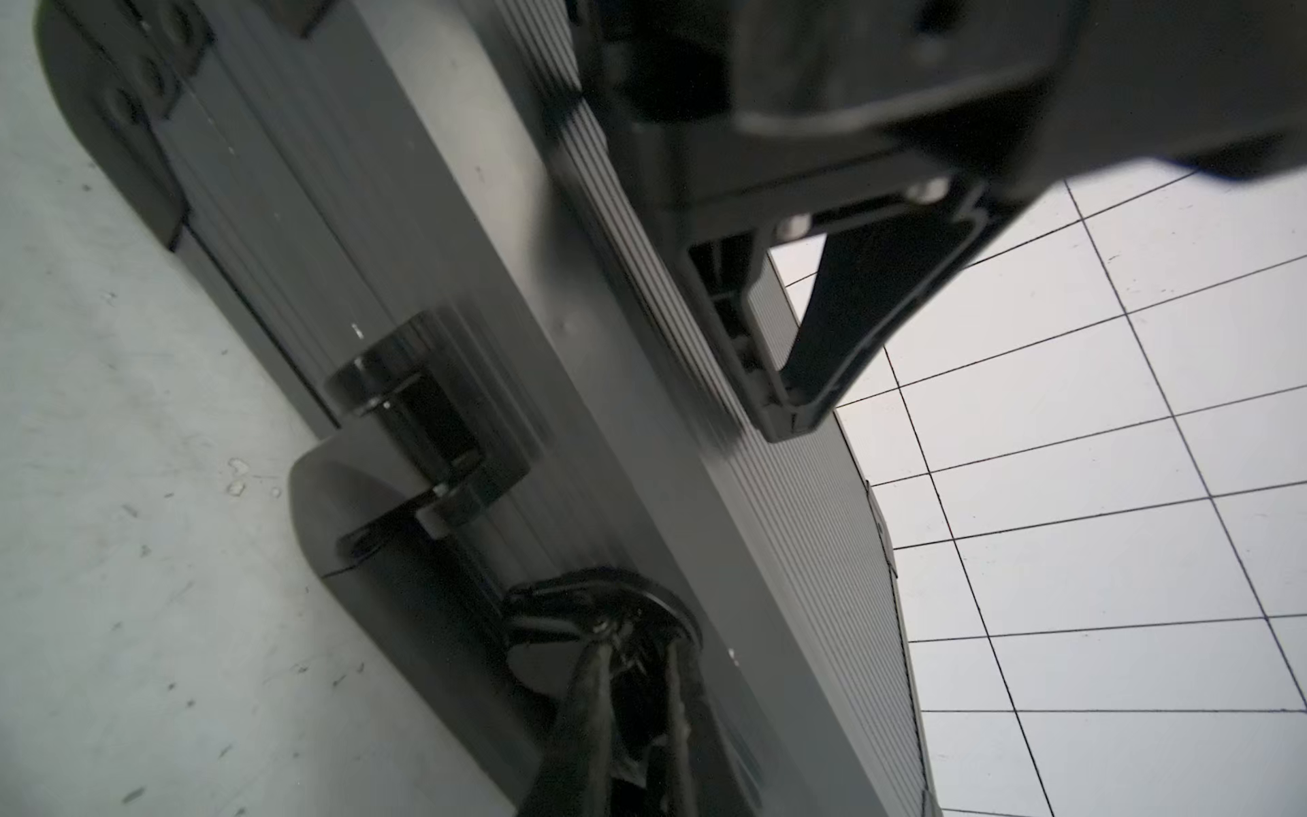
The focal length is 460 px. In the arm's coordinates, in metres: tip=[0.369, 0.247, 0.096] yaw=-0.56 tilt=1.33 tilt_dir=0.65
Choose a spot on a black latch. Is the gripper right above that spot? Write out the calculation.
Black latch: at (600, 600)
Spot straight below the gripper: (638, 666)
Offset right in the picture: about -0.010 m
Offset up in the picture: about 0.010 m
Picture right, in the arm's axes = (cos(yaw), sin(yaw)) = (cos(-0.56), sin(-0.56)) = (0.847, -0.531)
Picture up, in the arm's axes = (-sin(yaw), cos(yaw)) = (0.531, 0.847)
Move = offset right * picture right + offset up * picture up = -0.010 * (0.847, -0.531) + 0.010 * (0.531, 0.847) = (-0.003, 0.014) m
New position = tip + move = (0.369, 0.247) + (-0.003, 0.014) = (0.366, 0.261) m
Distance to move = sqrt((-0.003)^2 + 0.014^2) = 0.014 m
Lined up (within 0.02 m)? 0.014 < 0.02, so yes
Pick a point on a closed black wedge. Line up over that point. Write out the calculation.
Closed black wedge: at (797, 421)
Spot straight below the gripper: (638, 666)
Offset right in the picture: about 0.013 m
Offset up in the picture: about 0.052 m
Picture right, in the arm's axes = (cos(yaw), sin(yaw)) = (cos(-0.56), sin(-0.56)) = (0.847, -0.531)
Picture up, in the arm's axes = (-sin(yaw), cos(yaw)) = (0.531, 0.847)
Move = offset right * picture right + offset up * picture up = 0.013 * (0.847, -0.531) + 0.052 * (0.531, 0.847) = (0.039, 0.037) m
New position = tip + move = (0.369, 0.247) + (0.039, 0.037) = (0.408, 0.284) m
Distance to move = sqrt(0.039^2 + 0.037^2) = 0.054 m
Lined up to begin with (within 0.02 m)? 0.054 >= 0.02, so no
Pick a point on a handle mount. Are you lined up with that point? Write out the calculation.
Handle mount: at (425, 419)
Spot straight below the gripper: (638, 666)
Offset right in the picture: about -0.056 m
Offset up in the picture: about 0.029 m
Picture right, in the arm's axes = (cos(yaw), sin(yaw)) = (cos(-0.56), sin(-0.56)) = (0.847, -0.531)
Picture up, in the arm's axes = (-sin(yaw), cos(yaw)) = (0.531, 0.847)
Move = offset right * picture right + offset up * picture up = -0.056 * (0.847, -0.531) + 0.029 * (0.531, 0.847) = (-0.032, 0.054) m
New position = tip + move = (0.369, 0.247) + (-0.032, 0.054) = (0.337, 0.301) m
Distance to move = sqrt((-0.032)^2 + 0.054^2) = 0.063 m
Lined up (within 0.02 m)? 0.063 >= 0.02, so no
